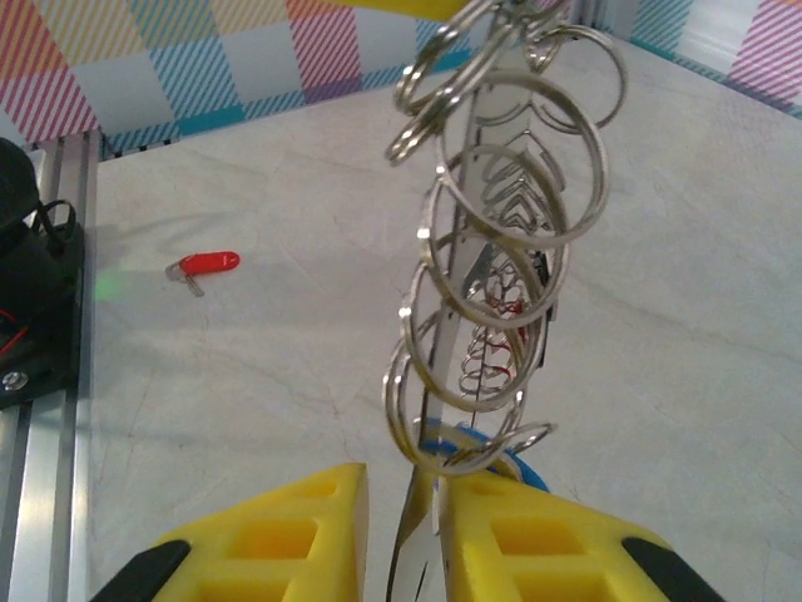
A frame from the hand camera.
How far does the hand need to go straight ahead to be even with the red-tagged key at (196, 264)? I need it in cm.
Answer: 31.4 cm
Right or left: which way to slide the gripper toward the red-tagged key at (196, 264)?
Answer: left
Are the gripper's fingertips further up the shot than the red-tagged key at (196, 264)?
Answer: no
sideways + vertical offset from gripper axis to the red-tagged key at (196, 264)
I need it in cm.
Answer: left by 16.9 cm, then down by 8.0 cm
